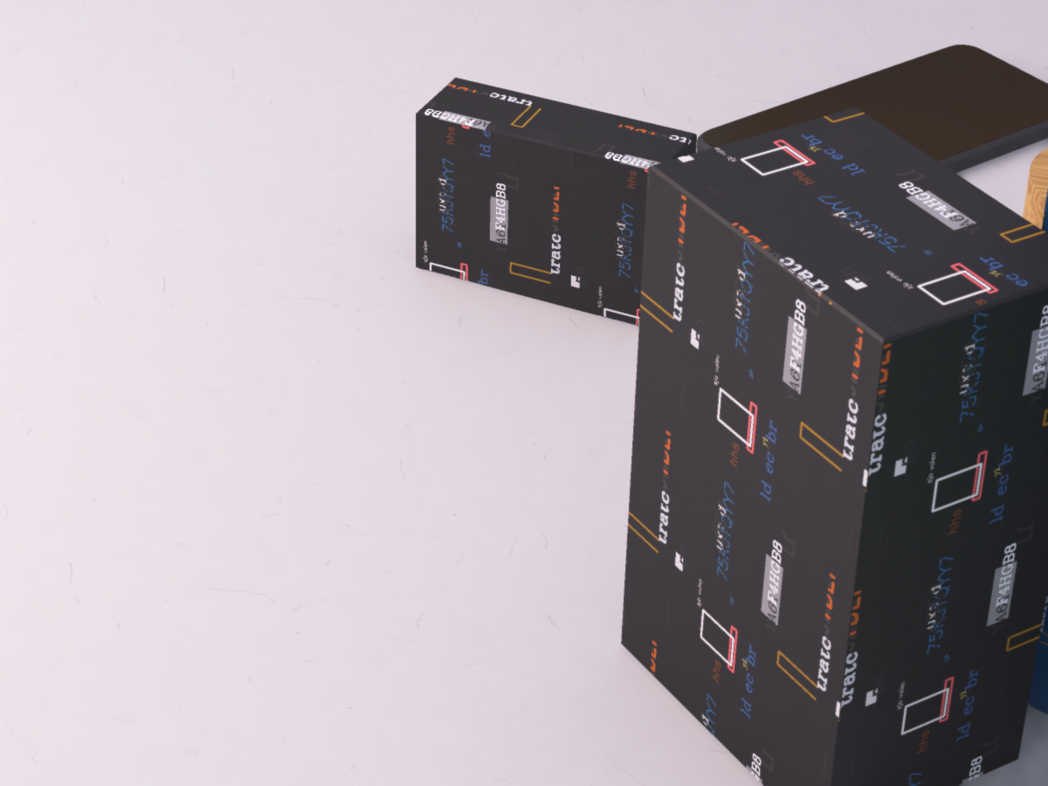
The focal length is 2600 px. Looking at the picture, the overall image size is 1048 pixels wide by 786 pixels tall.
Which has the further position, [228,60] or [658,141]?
[228,60]

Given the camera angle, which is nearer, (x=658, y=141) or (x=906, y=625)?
(x=906, y=625)

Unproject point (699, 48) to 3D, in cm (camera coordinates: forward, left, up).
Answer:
(107.7, -7.2, 14.3)

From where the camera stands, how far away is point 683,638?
0.717 meters

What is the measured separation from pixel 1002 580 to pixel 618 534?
0.159 m

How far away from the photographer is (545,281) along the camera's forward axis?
90.2cm

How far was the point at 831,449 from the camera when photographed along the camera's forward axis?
62.7 centimetres

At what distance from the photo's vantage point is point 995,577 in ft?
2.182

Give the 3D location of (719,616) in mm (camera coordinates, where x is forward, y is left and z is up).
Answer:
(697, -52, -60)

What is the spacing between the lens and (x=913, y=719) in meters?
0.676

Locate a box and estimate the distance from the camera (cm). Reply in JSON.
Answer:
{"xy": [537, 196], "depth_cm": 88.5}

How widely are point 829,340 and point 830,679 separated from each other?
9.5 centimetres

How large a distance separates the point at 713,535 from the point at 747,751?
6.3 centimetres

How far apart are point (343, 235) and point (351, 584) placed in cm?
20.6

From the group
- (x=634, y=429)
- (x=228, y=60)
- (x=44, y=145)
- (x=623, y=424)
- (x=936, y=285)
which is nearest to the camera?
(x=936, y=285)

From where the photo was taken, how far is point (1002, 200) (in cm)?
97.6

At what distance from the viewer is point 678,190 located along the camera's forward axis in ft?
2.148

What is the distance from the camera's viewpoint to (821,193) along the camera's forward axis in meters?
0.653
